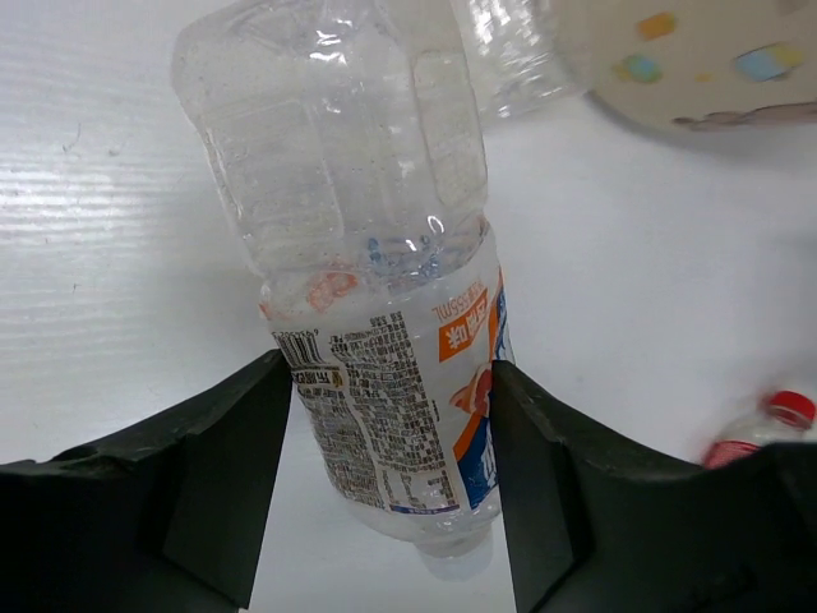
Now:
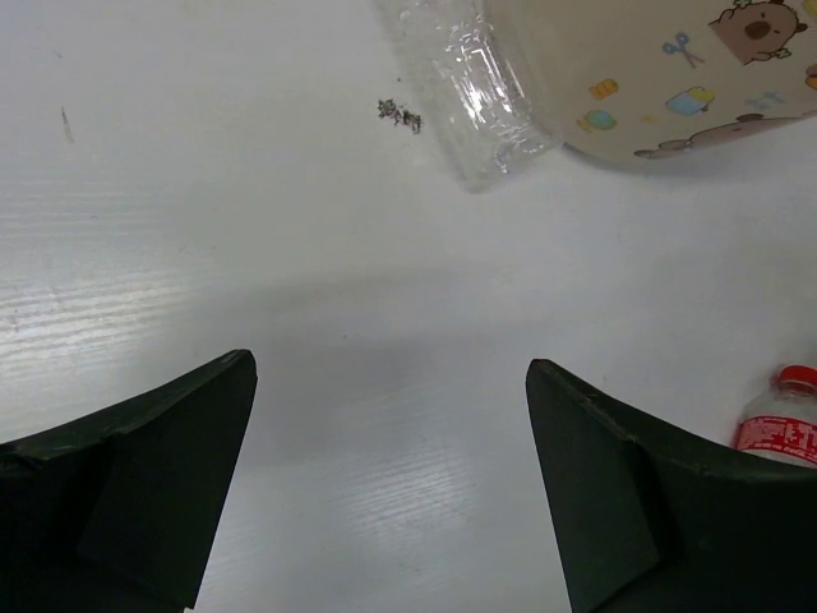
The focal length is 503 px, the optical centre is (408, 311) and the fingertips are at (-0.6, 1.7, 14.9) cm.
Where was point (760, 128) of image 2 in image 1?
out of view
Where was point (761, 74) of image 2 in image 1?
out of view
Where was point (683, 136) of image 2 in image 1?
[743, 108]
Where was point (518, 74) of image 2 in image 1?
out of view
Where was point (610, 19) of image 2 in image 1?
out of view
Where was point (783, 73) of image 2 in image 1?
out of view
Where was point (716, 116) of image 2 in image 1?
[794, 90]
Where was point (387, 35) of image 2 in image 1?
out of view
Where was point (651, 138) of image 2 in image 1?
[700, 104]
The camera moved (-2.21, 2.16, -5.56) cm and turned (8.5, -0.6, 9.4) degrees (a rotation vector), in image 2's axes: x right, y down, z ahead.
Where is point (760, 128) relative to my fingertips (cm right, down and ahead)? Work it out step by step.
Match in image 1: out of view, so can't triangulate
Depth ≈ 26.8 cm
Right of the camera ≈ 19.0 cm
Down from the camera ≈ -9.9 cm
Offset = (right, down, depth) − fingertips = (19.0, -9.9, 26.8) − (-0.6, 1.7, 14.9) = (19.6, -11.6, 11.9) cm
Would closing now pinch that exact spot? no
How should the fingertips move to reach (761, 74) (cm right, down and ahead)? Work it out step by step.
Match in image 1: out of view, so can't triangulate
Depth ≈ 22.2 cm
Right of the camera ≈ 15.8 cm
Down from the camera ≈ -10.6 cm
Offset = (right, down, depth) − fingertips = (15.8, -10.6, 22.2) − (-0.6, 1.7, 14.9) = (16.4, -12.3, 7.3) cm
Would closing now pinch that exact spot? no
